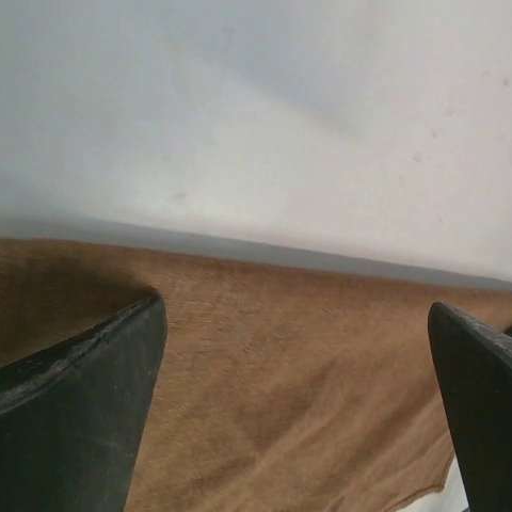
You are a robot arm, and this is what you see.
<question>How far does the hand have to reach forward to get level with the brown napkin located at (x=298, y=424)? (in millimetres)</question>
<answer>7 mm</answer>
